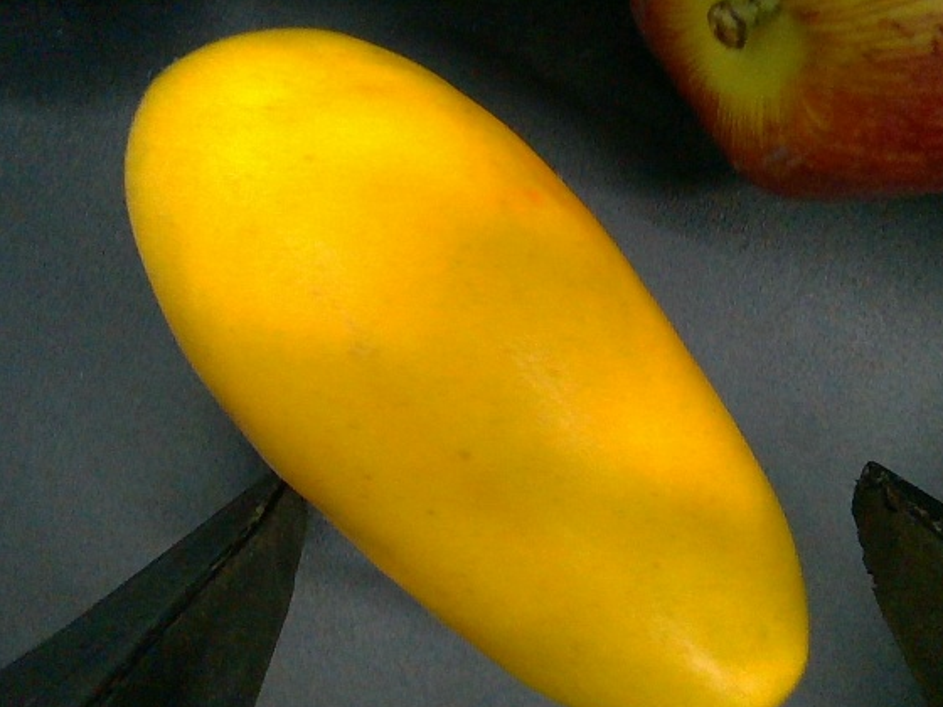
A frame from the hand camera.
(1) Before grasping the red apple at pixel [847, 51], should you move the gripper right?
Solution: yes
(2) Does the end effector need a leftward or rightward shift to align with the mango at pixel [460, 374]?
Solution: left
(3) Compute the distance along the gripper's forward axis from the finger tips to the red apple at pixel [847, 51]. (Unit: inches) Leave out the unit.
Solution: 0.3
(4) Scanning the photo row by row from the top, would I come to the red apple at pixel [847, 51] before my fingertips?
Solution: yes
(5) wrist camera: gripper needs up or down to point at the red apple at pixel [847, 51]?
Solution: up
